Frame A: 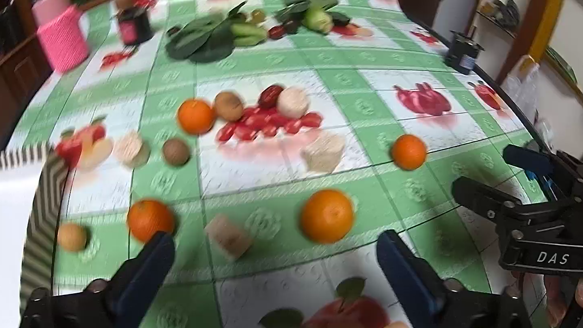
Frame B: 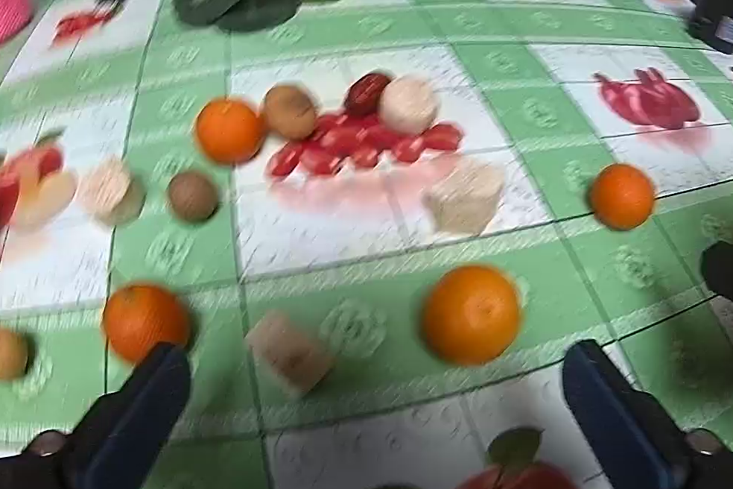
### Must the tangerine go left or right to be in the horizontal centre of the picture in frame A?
Right

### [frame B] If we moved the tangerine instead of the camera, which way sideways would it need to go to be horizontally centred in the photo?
Right

